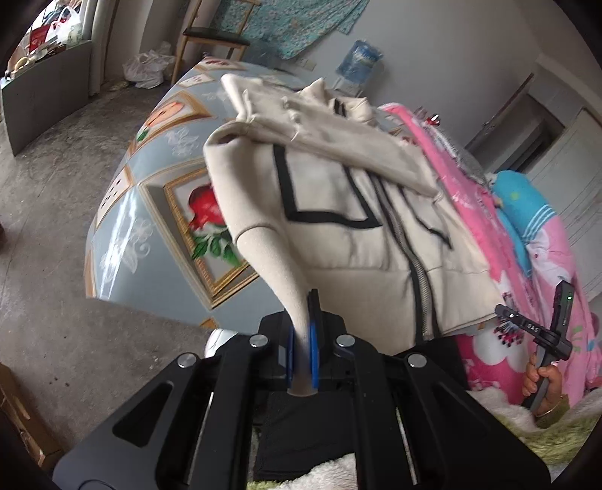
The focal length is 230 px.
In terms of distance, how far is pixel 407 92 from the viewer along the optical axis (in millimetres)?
1815

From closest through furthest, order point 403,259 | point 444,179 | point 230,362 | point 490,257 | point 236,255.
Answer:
point 230,362 → point 236,255 → point 403,259 → point 490,257 → point 444,179

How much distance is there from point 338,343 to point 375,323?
141mm

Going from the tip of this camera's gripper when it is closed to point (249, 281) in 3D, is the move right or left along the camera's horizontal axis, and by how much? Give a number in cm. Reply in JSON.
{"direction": "left", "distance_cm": 4.0}

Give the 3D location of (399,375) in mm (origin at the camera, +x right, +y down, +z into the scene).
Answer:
(33, 46, 63)

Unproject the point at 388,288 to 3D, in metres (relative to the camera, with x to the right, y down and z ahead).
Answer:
(0.088, 0.049, 0.219)

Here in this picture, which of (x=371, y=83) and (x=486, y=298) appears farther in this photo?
(x=371, y=83)

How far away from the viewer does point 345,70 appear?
1.54 metres

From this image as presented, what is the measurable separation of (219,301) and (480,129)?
3354mm

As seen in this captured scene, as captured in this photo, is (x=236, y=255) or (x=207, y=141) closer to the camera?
(x=236, y=255)

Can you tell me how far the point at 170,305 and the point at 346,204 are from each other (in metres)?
0.20

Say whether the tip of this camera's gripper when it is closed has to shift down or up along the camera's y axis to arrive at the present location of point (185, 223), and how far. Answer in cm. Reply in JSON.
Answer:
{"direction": "up", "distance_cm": 4.8}

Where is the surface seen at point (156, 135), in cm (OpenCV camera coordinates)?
(-17.4, -12.5, 21.6)

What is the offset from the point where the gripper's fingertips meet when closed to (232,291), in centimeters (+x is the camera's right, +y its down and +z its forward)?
(-5.1, 0.3, 3.2)

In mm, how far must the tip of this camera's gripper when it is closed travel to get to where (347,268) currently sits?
84

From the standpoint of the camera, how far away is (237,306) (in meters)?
0.16

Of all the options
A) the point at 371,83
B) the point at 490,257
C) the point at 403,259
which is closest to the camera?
the point at 403,259

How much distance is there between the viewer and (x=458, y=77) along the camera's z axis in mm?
1564

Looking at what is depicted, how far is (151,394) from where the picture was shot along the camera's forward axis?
4.6cm

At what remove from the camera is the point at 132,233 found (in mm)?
146

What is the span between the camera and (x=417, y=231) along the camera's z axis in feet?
1.00

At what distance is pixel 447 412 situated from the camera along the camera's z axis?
4.5cm

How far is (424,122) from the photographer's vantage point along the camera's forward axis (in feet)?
3.06

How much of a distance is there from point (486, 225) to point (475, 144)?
2515 mm

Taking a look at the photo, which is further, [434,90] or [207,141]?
[434,90]

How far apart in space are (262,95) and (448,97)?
259.2cm

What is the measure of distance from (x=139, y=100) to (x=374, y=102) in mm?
2034
